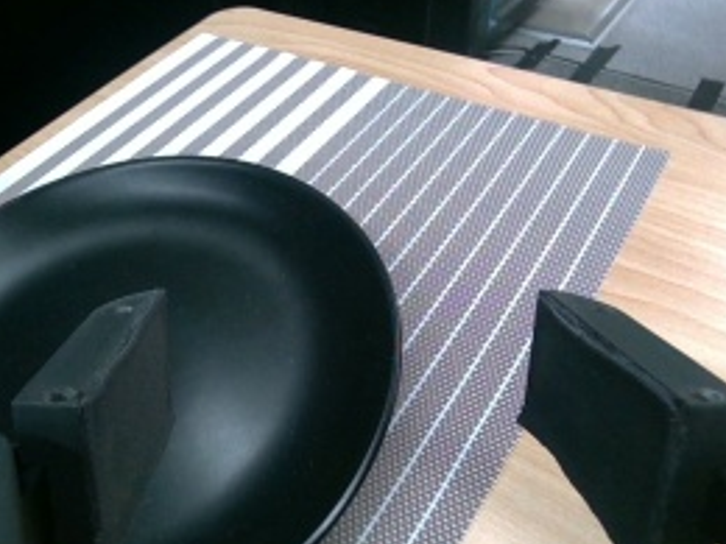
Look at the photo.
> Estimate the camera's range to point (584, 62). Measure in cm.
148.7 centimetres
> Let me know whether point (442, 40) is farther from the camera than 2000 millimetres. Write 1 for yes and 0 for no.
0
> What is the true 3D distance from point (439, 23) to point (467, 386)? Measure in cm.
115.4 centimetres
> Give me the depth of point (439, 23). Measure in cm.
123.7 centimetres
